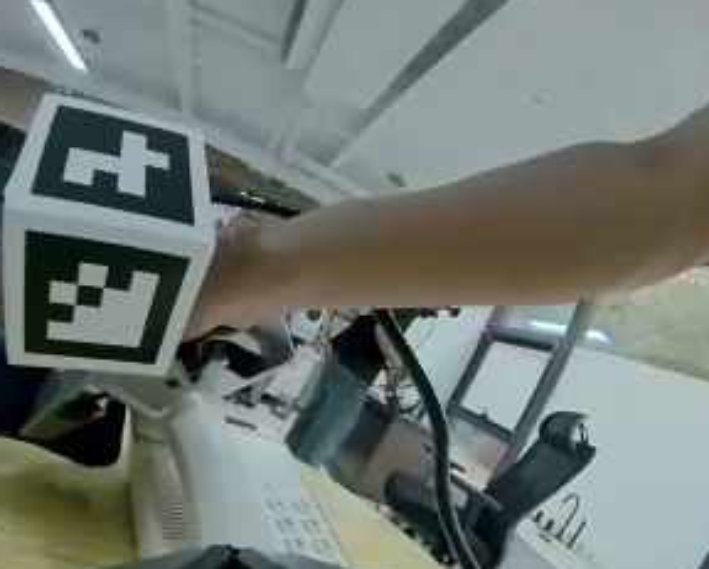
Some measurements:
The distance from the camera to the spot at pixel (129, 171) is 0.1 m.
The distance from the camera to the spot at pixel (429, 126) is 3.2 m.
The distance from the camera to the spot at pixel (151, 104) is 3.9 m.
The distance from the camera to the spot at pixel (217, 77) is 3.5 m.
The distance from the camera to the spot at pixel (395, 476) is 1.6 m.
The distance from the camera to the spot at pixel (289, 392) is 3.7 m.
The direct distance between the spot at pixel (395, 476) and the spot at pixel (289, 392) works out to 2.2 m.
